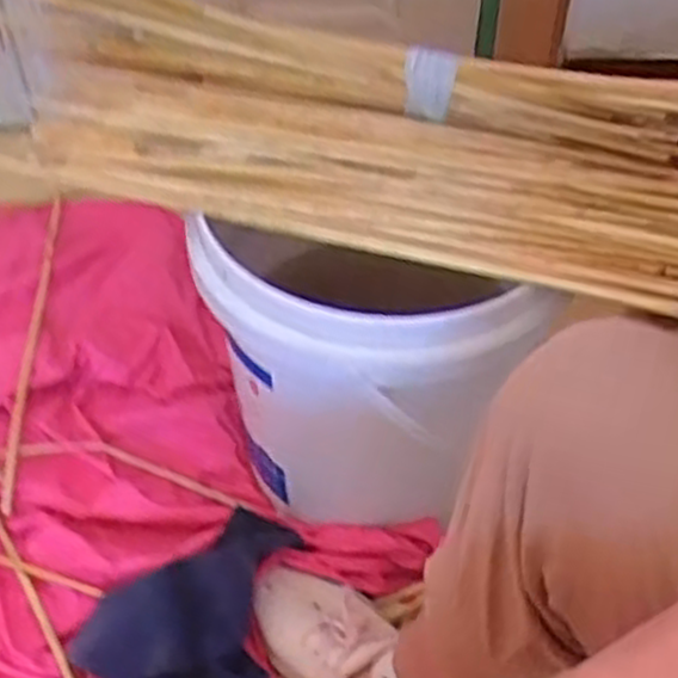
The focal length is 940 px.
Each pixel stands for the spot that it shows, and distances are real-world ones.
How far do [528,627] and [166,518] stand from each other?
0.460 metres

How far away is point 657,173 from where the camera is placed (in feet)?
2.179

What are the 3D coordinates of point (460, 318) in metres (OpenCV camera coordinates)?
(0.078, -0.013, 0.602)

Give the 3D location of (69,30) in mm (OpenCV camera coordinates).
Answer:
(-203, -231, 745)

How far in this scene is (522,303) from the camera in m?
0.607

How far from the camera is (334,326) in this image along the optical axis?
2.012 ft

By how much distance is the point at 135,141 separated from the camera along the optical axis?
69.2cm

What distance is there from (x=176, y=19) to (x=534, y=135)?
0.893ft

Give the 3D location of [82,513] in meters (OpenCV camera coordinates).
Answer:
(-0.232, 0.159, 0.849)

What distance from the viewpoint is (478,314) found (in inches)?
23.70

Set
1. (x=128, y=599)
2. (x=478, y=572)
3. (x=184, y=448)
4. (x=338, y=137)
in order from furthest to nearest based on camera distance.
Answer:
(x=184, y=448) > (x=128, y=599) > (x=338, y=137) > (x=478, y=572)

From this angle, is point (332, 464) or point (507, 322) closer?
point (507, 322)

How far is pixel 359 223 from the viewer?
644 millimetres

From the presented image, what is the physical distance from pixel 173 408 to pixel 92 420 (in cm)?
8.0

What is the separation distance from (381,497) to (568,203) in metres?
0.296

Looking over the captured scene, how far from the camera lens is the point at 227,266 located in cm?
64.1

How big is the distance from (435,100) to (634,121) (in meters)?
0.141

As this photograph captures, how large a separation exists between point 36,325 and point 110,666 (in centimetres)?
39.0

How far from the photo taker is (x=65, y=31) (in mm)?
748

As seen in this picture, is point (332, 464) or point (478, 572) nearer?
point (478, 572)

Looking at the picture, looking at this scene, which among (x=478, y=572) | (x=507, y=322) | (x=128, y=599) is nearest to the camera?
(x=478, y=572)

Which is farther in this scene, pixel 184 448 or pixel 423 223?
pixel 184 448

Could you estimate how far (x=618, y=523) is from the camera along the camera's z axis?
383 millimetres
